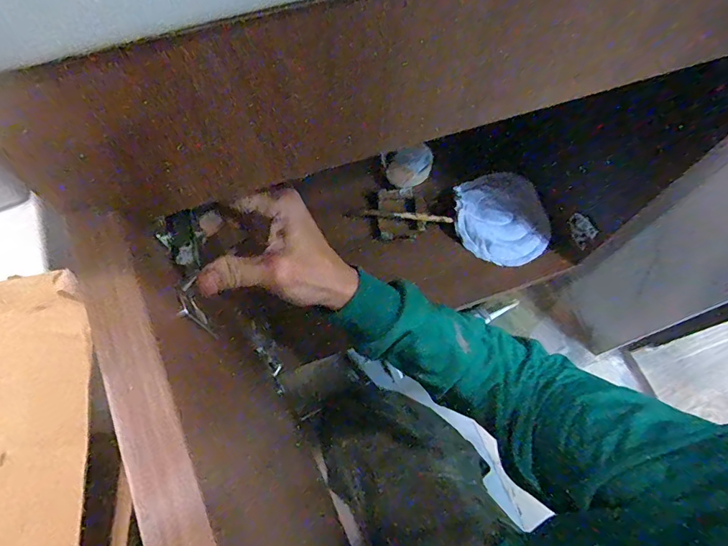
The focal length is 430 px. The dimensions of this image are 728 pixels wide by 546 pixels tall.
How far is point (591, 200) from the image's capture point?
611 mm

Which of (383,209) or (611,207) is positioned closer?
(611,207)

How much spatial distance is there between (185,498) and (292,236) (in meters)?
0.190

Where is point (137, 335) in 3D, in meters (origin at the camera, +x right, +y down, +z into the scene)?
(-0.095, 0.026, 0.182)

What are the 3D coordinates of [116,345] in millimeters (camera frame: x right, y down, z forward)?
(-101, 30, 176)

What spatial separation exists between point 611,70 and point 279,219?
397mm

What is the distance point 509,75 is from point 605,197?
0.210 metres

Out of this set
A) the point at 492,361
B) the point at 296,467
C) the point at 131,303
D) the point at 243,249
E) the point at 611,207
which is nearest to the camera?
the point at 131,303

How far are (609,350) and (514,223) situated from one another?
0.398 metres

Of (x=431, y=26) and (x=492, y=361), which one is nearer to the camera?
(x=492, y=361)

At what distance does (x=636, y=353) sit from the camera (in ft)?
2.828

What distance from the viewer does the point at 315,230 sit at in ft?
1.077

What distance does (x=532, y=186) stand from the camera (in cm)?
67.6

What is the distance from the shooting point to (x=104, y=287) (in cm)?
18.7

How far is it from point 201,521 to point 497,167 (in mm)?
660

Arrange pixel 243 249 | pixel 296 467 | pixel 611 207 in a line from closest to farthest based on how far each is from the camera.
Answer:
1. pixel 243 249
2. pixel 296 467
3. pixel 611 207

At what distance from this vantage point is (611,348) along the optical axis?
88.0 centimetres

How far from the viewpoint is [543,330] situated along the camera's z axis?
0.880 meters

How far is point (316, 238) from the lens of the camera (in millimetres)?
326

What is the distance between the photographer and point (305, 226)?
1.047 ft

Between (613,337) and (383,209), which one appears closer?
(383,209)

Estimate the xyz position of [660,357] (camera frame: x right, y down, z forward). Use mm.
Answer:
(582, 166, 846)
